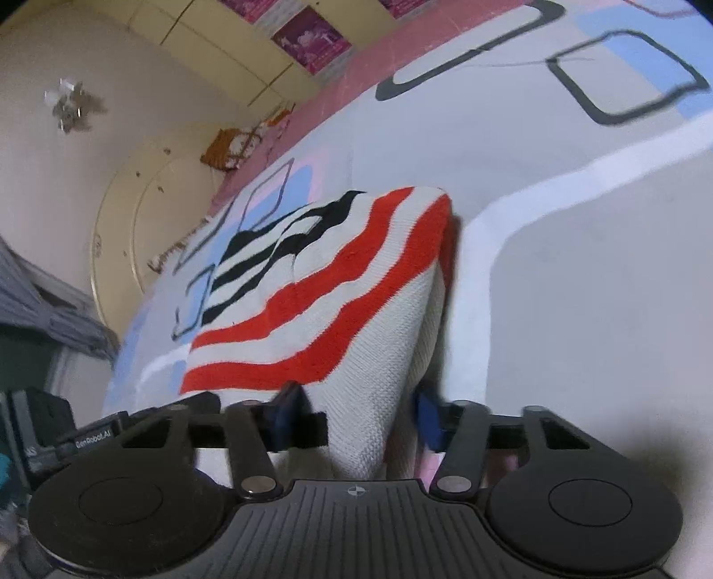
depth to the surface at (208, 185) (meters) = 1.86
measured distance the surface at (162, 396) to the surface at (111, 215) (meters) = 1.36
proximity winner the surface at (132, 178) vs the surface at (214, 135) = surface at (132, 178)
the surface at (111, 215) z-depth (meters) = 1.27
the surface at (557, 247) distance from lens (meters) = 0.14
the surface at (557, 247) → the surface at (132, 178) length (meters) = 1.89
